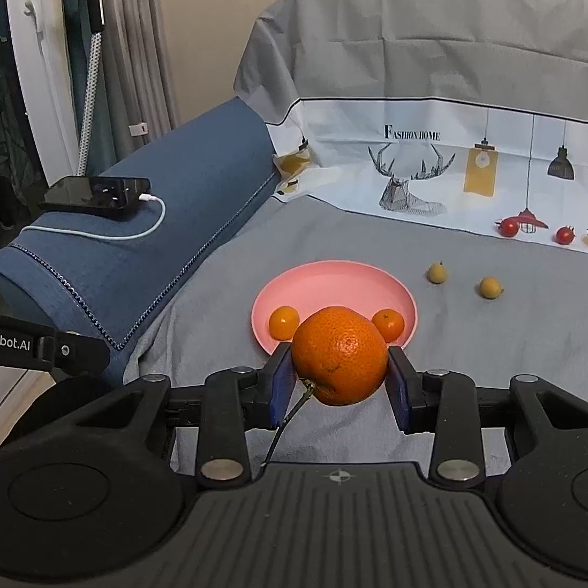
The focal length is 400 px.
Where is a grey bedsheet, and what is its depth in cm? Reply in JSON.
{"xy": [530, 332], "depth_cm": 46.7}
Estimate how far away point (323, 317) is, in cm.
13.3
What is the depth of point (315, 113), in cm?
79.8
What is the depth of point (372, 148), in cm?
82.3
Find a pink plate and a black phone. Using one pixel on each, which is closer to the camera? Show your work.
Pink plate: pixel (316, 286), depth ≈ 54.3 cm
Black phone: pixel (108, 196), depth ≈ 43.7 cm
Comparison: 43.7 < 54.3
Closer to the camera: black phone
